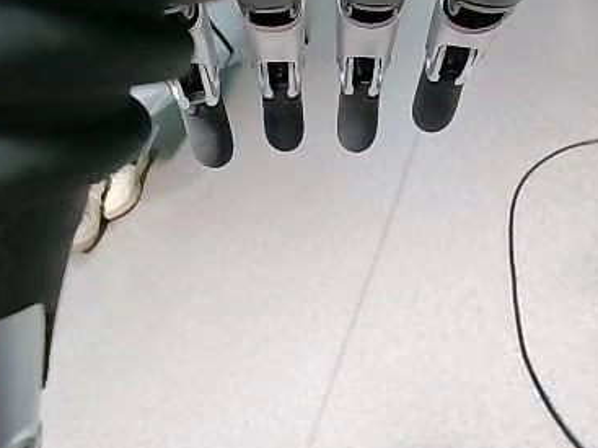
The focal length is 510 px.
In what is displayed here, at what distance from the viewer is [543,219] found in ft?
1.983

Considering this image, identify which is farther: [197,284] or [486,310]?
[197,284]

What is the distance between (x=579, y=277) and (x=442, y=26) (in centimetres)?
49.6

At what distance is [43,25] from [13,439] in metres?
0.057

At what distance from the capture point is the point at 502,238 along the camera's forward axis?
60.5 centimetres

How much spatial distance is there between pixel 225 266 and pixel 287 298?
0.138 meters

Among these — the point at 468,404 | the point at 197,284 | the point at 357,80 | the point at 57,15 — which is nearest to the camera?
the point at 57,15

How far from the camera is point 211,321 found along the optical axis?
0.706 metres

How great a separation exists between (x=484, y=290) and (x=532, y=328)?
0.225ft

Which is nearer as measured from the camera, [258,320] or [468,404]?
[468,404]

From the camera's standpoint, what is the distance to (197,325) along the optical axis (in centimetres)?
71.2

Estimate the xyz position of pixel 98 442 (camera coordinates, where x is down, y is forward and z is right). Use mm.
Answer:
(283, 647, -258)

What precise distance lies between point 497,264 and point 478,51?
487 millimetres

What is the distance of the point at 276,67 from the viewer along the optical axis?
0.488 ft

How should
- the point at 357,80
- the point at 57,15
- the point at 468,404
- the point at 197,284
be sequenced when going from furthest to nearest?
1. the point at 197,284
2. the point at 468,404
3. the point at 357,80
4. the point at 57,15

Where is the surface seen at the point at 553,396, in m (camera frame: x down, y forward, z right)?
(0.165, 0.461, 0.243)

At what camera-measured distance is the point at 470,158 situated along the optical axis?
2.342 feet

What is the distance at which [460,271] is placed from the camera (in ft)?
1.960

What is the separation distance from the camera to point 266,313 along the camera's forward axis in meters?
0.674

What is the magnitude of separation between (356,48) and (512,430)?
429 mm

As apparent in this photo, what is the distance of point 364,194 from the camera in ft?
2.455

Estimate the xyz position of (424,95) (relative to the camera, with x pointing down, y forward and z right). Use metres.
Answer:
(-0.041, 0.168, 0.041)

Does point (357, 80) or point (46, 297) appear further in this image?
point (357, 80)
